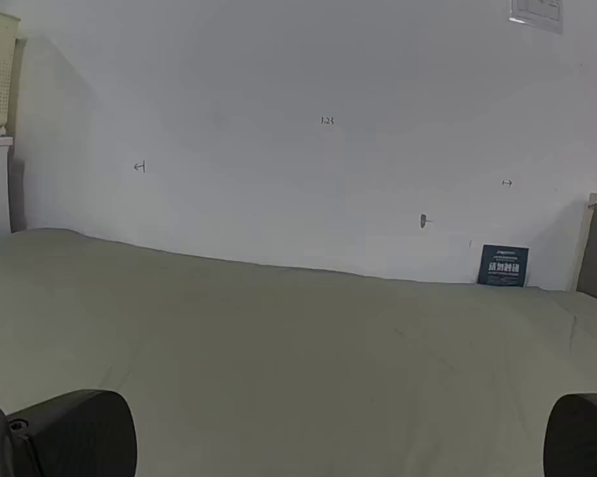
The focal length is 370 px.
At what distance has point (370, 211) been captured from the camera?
3.750ft

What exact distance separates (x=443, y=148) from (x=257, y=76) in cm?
63.2

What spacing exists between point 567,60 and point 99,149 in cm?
170.0

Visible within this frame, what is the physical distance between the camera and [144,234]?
50.11 inches

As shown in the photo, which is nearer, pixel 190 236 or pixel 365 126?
pixel 365 126

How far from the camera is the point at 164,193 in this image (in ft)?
4.029

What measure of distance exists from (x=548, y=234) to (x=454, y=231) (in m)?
0.351

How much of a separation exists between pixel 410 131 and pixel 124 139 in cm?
98.5

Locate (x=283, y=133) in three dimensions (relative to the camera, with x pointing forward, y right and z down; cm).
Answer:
(112.6, -5.2, -32.9)

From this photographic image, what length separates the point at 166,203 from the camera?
1.234 metres

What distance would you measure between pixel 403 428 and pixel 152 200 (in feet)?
3.580

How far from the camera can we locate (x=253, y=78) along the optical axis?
110.0 cm

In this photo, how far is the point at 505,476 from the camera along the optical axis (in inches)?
13.99

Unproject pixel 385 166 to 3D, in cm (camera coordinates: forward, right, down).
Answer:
(110.5, 26.9, -22.2)

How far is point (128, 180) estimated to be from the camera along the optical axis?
48.79 inches

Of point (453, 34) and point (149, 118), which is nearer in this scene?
point (453, 34)

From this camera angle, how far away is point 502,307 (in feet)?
2.919

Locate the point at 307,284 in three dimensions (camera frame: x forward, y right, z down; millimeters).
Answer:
(1025, 25, 128)

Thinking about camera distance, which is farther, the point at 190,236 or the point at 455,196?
the point at 190,236

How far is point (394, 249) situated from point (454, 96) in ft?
1.736

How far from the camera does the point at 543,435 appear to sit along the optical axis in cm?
41.0
